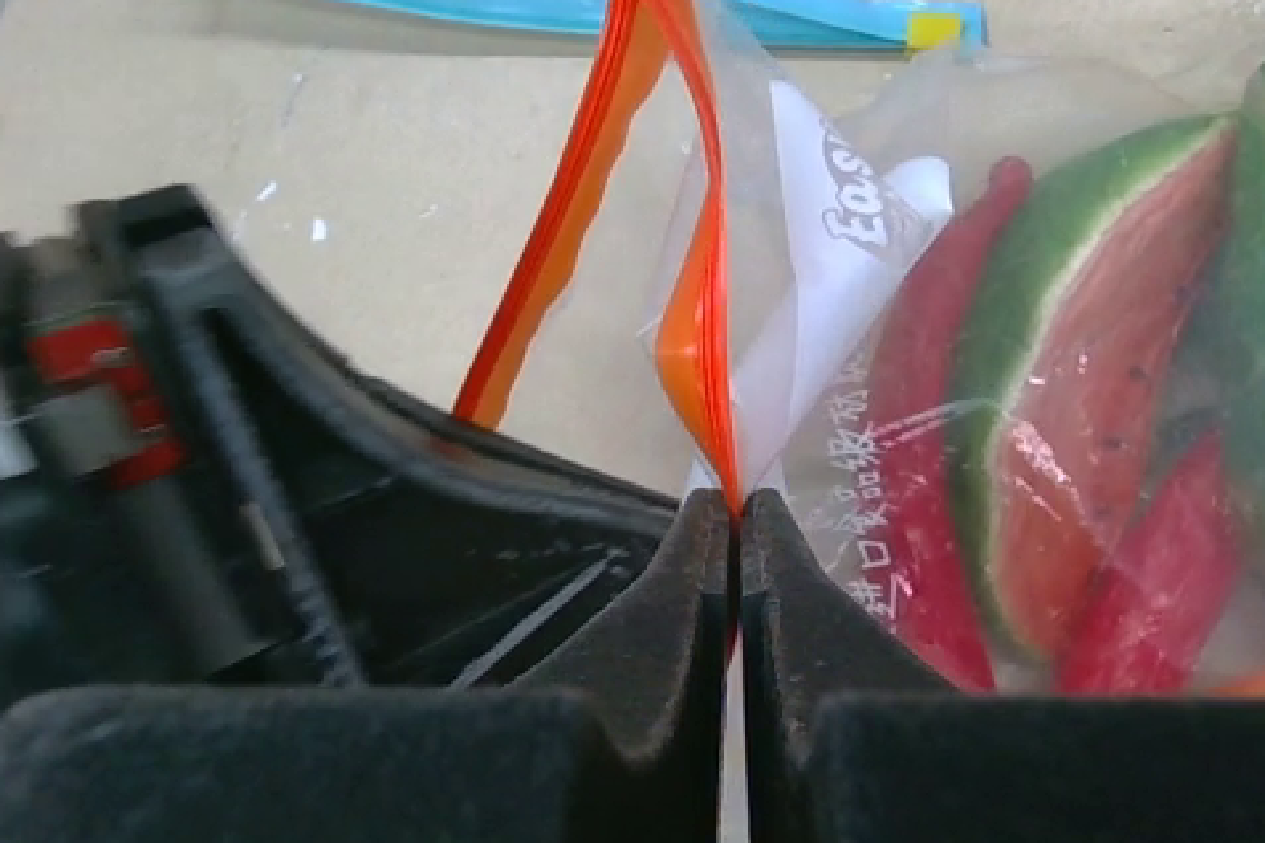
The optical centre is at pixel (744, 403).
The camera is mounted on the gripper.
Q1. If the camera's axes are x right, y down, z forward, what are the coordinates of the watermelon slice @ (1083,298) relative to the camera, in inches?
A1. 3.0, -0.9, 9.3

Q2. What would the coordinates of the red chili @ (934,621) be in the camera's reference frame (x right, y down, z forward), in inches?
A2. 1.7, 1.9, 9.1

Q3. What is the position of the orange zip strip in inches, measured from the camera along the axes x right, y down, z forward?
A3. -1.0, -1.5, 6.6

